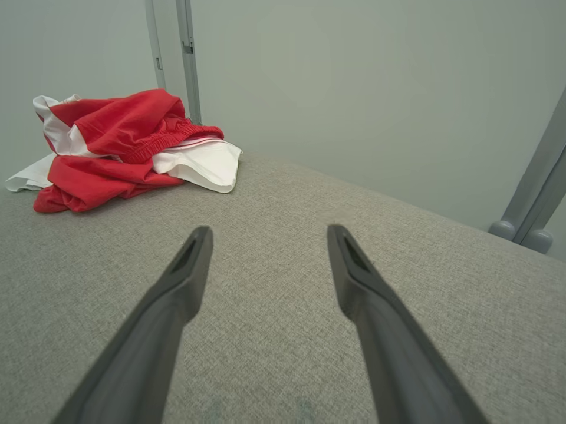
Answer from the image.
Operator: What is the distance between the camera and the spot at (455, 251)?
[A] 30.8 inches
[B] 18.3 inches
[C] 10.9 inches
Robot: C
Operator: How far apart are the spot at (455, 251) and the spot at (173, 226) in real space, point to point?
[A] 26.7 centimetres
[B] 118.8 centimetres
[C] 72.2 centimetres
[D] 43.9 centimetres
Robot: A
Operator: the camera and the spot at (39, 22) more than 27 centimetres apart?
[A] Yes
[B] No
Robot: A
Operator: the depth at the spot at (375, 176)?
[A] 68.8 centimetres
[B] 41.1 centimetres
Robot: A
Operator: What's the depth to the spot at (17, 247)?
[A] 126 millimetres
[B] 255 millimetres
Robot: B
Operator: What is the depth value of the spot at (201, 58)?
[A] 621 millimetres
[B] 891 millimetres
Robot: B
